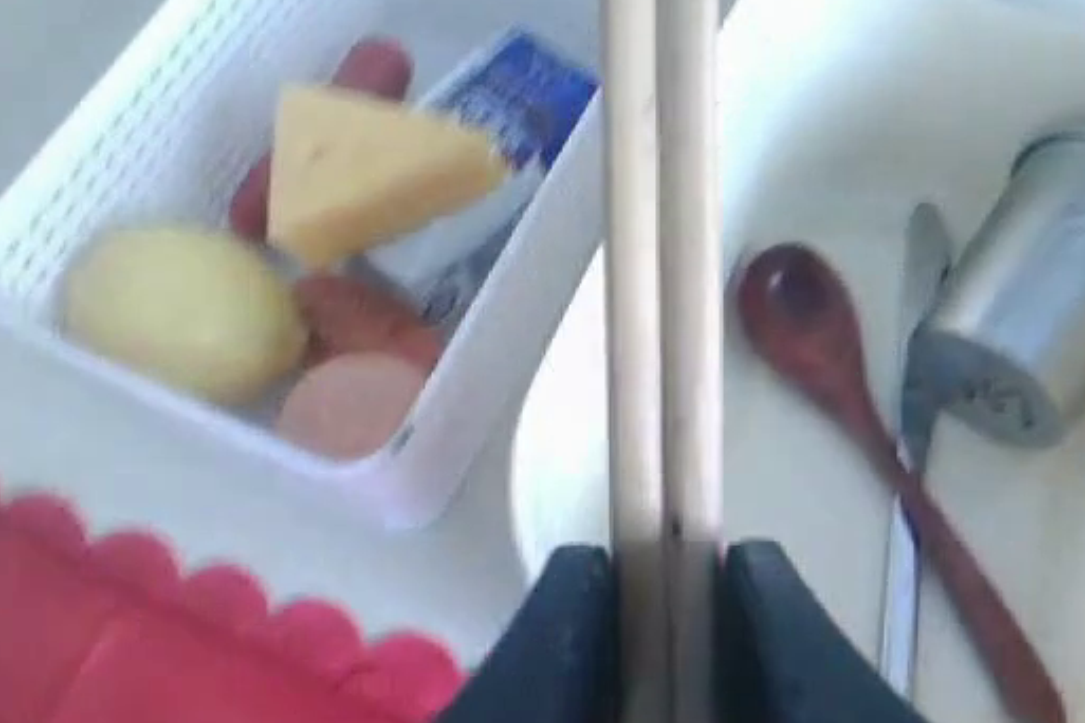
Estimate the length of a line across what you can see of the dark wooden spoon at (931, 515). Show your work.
Actual size ≈ 17.8 cm
Edges: (759, 256), (1065, 716)
Size in the image = sqrt((1065 - 759)^2 + (716 - 256)^2) = 552 px
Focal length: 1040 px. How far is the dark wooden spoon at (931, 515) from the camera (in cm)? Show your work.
Depth = focal length * actual size / size in the image = 1040 * 17.8 / 552 = 33.5 cm
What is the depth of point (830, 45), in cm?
33.8
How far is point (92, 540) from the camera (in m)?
0.357
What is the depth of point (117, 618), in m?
0.340
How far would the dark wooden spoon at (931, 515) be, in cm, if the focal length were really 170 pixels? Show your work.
Depth = focal length * actual size / size in the image = 170 * 17.8 / 552 = 5.5 cm
